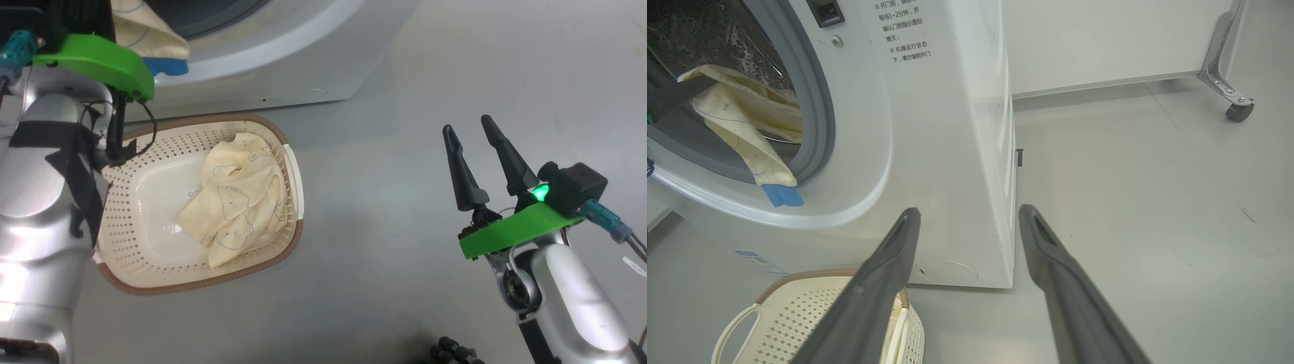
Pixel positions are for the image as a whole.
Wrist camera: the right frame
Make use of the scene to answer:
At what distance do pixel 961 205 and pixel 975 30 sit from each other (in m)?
0.17

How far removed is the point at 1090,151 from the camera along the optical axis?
66.3 cm

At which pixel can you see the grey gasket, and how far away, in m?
(823, 112), 0.244 m

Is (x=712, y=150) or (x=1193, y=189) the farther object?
(x=1193, y=189)

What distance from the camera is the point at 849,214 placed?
1.139 ft

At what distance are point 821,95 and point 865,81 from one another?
56 millimetres

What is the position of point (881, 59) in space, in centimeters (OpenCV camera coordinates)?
(-6.4, -8.6, 17.7)

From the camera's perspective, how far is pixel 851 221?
1.125 feet

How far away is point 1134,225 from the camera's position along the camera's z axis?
49.5cm

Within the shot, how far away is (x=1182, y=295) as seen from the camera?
38.8 centimetres

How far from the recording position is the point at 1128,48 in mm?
662

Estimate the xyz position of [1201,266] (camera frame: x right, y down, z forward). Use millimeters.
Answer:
(400, 152, 410)

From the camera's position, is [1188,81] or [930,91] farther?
[1188,81]

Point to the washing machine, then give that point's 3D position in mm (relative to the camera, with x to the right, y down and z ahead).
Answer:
(930, 126), at (-33, -44, 209)

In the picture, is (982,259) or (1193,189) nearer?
(982,259)

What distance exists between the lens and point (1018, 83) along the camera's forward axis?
2.458ft

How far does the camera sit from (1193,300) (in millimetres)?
377

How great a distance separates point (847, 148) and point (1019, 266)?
37.3cm

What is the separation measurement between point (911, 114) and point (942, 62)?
5.2cm
